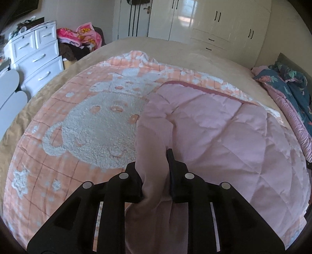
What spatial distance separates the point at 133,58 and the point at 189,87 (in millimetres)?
296

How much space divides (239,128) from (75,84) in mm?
433

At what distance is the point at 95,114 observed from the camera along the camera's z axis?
235mm

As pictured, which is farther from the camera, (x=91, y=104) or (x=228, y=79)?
(x=228, y=79)

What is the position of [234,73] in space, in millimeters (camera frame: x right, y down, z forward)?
(593, -387, 711)

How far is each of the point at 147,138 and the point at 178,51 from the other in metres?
0.848

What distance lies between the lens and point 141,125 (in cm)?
13.3

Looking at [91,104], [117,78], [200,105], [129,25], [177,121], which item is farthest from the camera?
[129,25]

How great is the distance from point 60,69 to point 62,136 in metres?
1.233

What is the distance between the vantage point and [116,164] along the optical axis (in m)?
0.179

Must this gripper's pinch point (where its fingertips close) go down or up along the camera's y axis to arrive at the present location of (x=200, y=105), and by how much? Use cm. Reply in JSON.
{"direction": "up", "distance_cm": 6.5}

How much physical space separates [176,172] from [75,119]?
233mm

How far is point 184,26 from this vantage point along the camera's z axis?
1623 millimetres

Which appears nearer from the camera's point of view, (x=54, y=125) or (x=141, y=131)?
(x=141, y=131)

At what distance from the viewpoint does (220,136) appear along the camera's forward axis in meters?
0.156

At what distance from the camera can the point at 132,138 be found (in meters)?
0.216

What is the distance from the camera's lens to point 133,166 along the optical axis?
90 mm

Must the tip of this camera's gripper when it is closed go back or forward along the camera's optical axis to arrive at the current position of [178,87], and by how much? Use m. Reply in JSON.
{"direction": "forward", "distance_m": 0.068}

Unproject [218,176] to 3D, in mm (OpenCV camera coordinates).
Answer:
(71, 59, 113)

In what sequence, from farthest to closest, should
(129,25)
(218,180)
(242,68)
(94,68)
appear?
1. (129,25)
2. (242,68)
3. (94,68)
4. (218,180)

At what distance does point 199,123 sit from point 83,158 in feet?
0.630

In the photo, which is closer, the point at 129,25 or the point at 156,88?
the point at 156,88

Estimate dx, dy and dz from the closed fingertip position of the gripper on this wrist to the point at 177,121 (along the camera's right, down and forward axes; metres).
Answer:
(0.030, -0.038, 0.030)

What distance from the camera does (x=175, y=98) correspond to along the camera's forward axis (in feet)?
0.612

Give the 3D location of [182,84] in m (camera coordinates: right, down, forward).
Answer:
(0.048, -0.072, 0.204)

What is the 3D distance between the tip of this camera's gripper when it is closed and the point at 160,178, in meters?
0.049

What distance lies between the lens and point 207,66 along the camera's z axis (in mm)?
631
